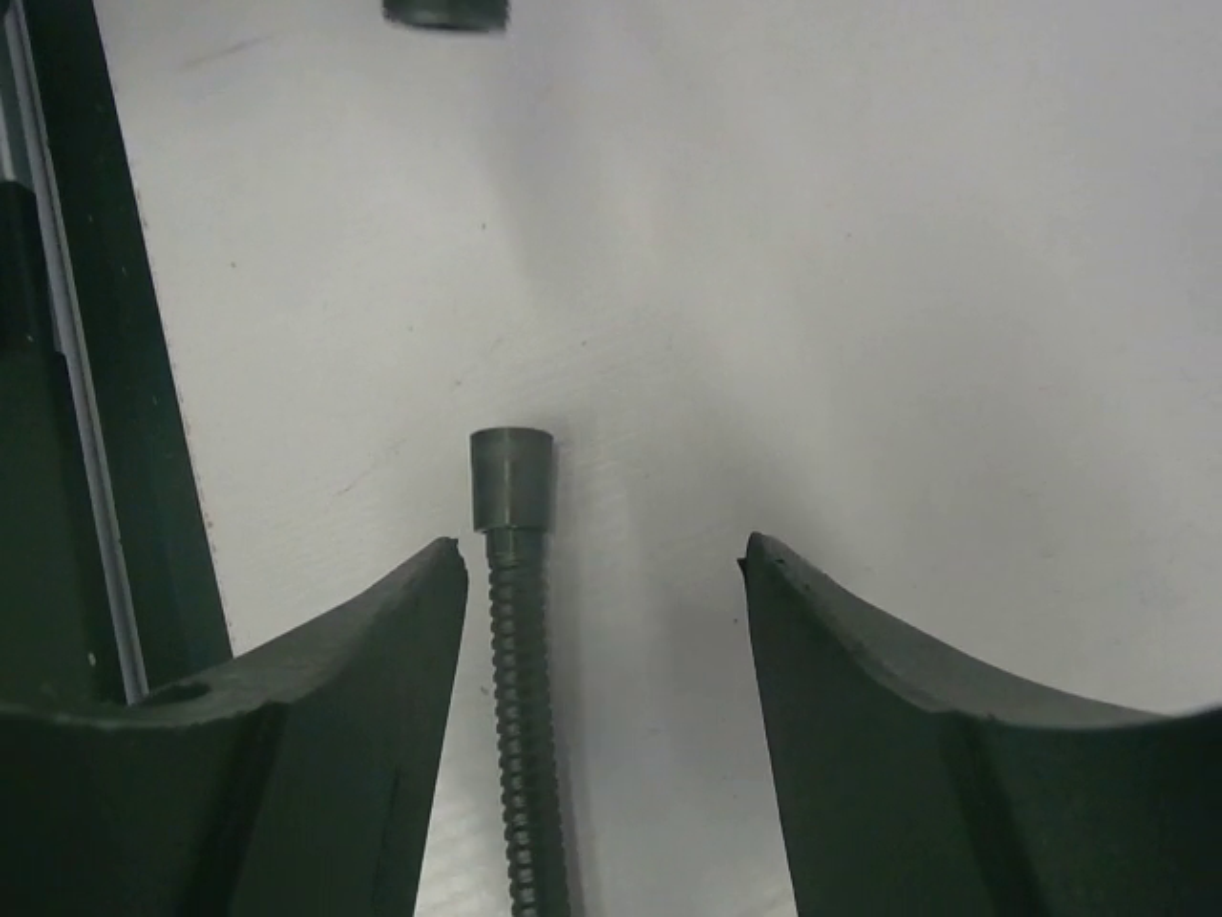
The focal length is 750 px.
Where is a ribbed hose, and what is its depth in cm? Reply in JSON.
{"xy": [516, 549], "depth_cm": 18.4}
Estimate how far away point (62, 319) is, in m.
0.237
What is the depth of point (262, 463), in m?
0.214
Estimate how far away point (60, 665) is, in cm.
20.3
